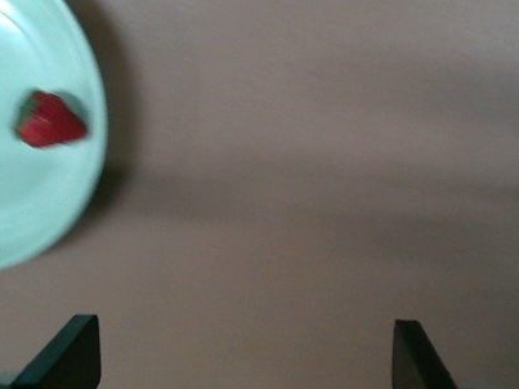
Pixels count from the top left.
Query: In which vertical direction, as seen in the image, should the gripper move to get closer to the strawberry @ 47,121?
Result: Up.
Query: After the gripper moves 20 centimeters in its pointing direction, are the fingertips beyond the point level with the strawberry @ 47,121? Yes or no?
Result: Yes.
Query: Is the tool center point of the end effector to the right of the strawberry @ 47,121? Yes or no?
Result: Yes.
